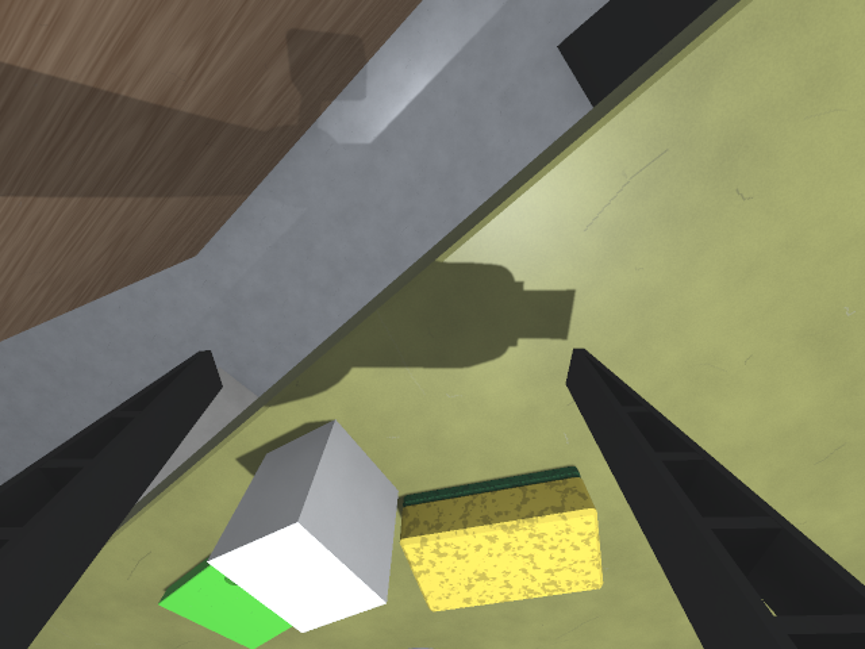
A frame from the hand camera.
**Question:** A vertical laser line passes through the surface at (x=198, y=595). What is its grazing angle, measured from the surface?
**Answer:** 90°

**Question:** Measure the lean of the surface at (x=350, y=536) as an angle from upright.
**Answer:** 0°

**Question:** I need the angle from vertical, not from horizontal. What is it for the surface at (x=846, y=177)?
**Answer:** 90°

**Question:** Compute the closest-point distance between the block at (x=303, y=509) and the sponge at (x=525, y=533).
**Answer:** 0.4 cm

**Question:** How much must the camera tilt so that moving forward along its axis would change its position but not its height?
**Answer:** 65°

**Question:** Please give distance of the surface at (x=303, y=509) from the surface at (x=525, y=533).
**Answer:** 10.1 cm

